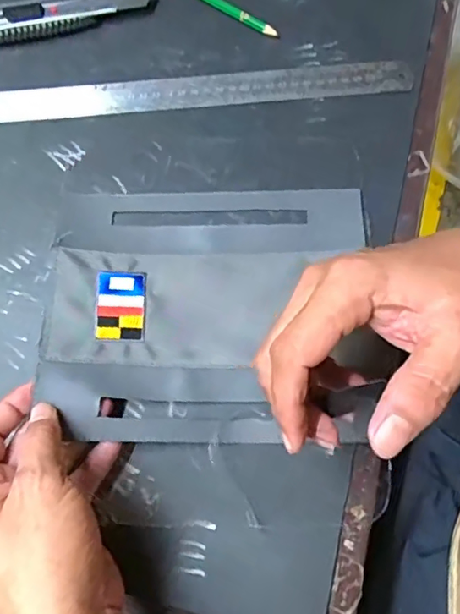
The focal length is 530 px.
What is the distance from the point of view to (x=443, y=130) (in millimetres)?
1231

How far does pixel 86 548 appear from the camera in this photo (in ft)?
0.85

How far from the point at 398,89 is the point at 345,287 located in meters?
0.24

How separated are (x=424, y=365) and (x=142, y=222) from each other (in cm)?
23.0

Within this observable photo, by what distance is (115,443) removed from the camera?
330 mm

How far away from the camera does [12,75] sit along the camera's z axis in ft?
1.36

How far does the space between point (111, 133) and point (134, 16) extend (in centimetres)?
10.6

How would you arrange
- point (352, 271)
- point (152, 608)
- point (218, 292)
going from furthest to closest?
point (218, 292)
point (152, 608)
point (352, 271)

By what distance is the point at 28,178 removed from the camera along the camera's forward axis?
0.39 meters

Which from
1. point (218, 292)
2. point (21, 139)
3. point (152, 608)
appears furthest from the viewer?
point (21, 139)

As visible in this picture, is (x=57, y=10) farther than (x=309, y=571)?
Yes

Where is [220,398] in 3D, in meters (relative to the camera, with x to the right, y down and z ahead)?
(-0.006, 0.059, 0.350)

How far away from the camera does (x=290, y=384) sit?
0.800 ft

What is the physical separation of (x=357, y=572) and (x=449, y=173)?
1.11m

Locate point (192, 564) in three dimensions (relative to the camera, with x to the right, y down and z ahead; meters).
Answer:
(-0.023, 0.153, 0.328)

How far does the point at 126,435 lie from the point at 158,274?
0.11 m

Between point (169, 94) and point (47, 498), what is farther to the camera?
point (169, 94)

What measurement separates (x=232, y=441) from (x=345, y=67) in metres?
0.30

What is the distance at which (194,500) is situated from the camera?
1.114 feet

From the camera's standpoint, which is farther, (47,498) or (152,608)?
(152,608)

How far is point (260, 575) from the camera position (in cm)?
32.6

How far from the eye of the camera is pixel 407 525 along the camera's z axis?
0.40m

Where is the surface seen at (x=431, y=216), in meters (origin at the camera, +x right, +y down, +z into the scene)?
(0.473, -0.212, 1.254)
